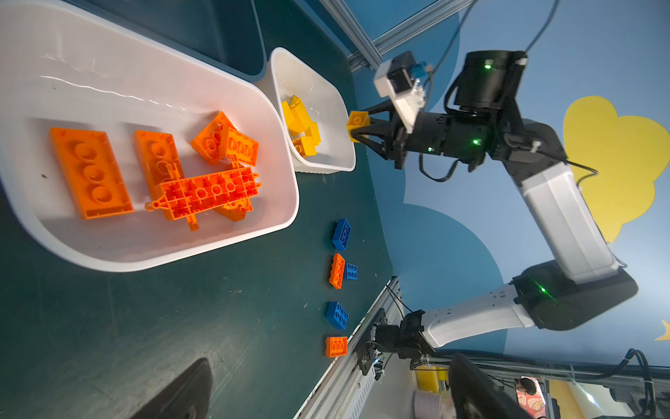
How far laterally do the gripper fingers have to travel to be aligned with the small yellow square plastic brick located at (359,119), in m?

Right: 0.057 m.

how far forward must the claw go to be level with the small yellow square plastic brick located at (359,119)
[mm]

Roughly 377 mm.

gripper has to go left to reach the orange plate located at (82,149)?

Yep.

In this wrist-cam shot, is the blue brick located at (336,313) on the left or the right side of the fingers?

Right.

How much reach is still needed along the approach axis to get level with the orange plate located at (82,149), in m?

Roughly 0.130 m.

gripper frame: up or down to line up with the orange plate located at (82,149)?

Up.

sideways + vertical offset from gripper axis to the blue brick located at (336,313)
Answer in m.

Right: 0.017 m / down: 0.249 m.

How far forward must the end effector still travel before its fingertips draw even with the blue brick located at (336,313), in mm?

Roughly 276 mm.

